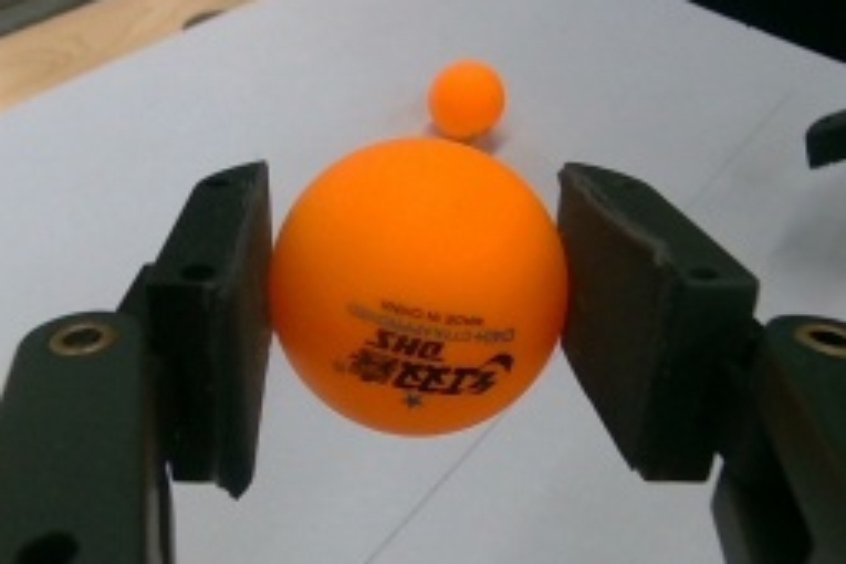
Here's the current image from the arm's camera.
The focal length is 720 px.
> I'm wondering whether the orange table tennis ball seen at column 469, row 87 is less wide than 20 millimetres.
No
